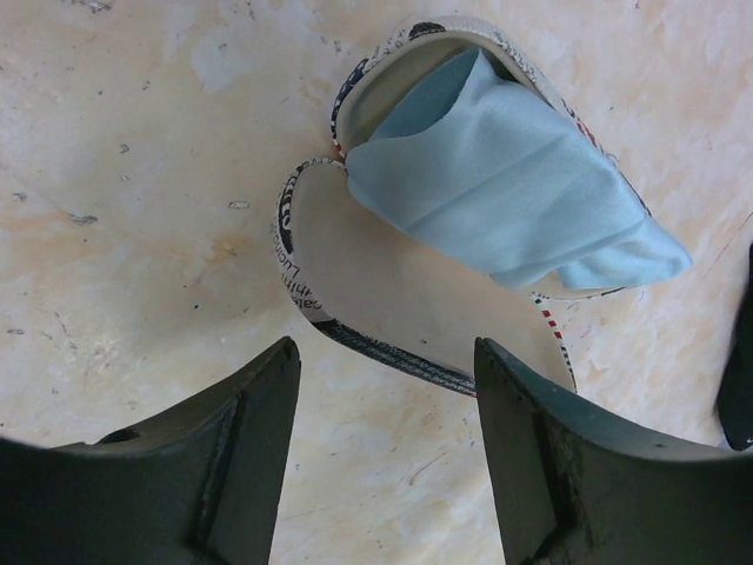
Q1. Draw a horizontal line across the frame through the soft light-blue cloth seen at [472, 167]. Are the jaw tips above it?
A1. No.

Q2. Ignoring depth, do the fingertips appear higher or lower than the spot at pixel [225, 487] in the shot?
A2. In the shot, the fingertips appear higher than the spot at pixel [225, 487].

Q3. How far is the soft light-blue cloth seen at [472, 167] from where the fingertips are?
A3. About 60 mm straight-line.

